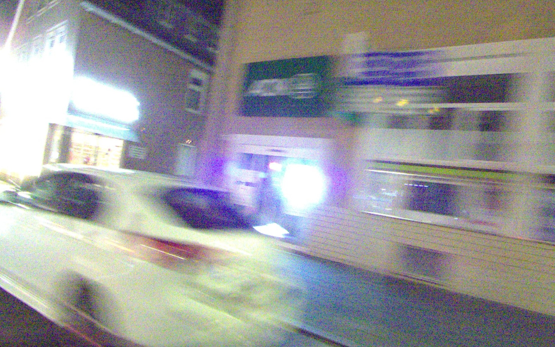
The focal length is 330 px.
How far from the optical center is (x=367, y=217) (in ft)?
24.0

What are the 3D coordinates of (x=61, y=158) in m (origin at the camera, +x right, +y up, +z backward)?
(-7.84, 0.52, -11.86)

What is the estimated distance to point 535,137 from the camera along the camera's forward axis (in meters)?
6.02

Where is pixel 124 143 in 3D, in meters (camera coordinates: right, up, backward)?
(-6.39, 1.19, -13.75)

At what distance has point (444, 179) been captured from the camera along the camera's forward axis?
661 cm

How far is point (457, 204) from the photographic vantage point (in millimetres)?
6570

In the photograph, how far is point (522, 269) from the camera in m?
5.89

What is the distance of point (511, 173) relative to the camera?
6042 mm

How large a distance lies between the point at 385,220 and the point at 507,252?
216cm

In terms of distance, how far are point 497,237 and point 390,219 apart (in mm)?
1871

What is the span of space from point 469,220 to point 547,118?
2.12 metres

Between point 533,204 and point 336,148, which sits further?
point 336,148

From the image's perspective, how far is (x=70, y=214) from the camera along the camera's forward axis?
3544 mm

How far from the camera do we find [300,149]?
27.7ft

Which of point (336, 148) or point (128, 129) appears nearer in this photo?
point (336, 148)

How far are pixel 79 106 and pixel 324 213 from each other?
1008 cm

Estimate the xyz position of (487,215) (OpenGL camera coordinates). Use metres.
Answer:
(3.95, -0.77, -6.37)

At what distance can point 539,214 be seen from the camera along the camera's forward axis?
5.87 m

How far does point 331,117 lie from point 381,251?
317 centimetres

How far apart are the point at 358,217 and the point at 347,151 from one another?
1.48 metres

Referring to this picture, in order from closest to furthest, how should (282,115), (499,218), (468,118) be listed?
(499,218) < (468,118) < (282,115)

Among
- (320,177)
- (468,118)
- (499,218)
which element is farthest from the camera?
(320,177)
